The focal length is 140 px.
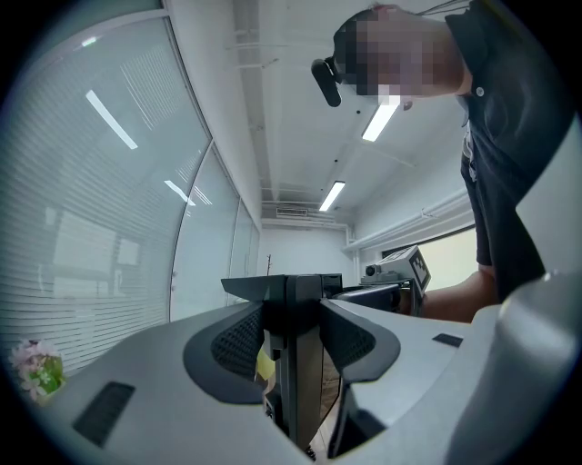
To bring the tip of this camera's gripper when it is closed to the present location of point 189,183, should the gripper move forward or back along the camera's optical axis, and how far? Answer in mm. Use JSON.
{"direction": "forward", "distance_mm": 750}

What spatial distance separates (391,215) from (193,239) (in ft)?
11.154

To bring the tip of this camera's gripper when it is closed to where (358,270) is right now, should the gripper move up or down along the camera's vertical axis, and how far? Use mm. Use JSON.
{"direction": "down", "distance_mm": 1019}

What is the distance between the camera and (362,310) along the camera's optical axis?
6.8 centimetres

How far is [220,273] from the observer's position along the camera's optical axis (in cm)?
144.8

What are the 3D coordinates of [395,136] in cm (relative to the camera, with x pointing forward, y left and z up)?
(166.0, -170.3, 159.9)

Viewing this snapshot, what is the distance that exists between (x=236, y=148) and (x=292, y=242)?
2917 millimetres

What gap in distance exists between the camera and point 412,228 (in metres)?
2.189

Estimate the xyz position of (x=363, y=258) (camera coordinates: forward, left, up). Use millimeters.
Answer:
(3750, -2116, -729)

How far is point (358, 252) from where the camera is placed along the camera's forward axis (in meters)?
3.890

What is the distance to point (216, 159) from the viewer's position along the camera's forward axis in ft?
4.017

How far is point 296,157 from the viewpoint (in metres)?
2.505

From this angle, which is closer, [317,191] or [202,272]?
[202,272]

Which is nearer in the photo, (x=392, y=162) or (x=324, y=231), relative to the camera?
(x=392, y=162)

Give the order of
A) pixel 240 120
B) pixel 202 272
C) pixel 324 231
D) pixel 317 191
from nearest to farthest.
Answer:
1. pixel 202 272
2. pixel 240 120
3. pixel 317 191
4. pixel 324 231

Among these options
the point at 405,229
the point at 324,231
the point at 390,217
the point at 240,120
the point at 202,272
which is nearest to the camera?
the point at 202,272

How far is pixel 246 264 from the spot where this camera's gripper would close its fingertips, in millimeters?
2698

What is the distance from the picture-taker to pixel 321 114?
1.643m

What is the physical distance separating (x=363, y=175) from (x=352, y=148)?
0.821 m

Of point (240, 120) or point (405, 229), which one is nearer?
point (240, 120)

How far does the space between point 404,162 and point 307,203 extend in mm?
2509

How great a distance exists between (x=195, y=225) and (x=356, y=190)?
3.338m

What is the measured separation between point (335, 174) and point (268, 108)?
181.8 centimetres

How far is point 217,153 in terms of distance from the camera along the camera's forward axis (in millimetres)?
1190

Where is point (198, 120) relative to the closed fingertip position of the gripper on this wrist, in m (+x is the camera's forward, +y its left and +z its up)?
(0.680, 0.749, 0.965)

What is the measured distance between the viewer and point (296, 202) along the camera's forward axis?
3.644 m

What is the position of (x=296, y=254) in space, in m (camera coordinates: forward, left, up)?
(3.920, -0.161, -0.609)
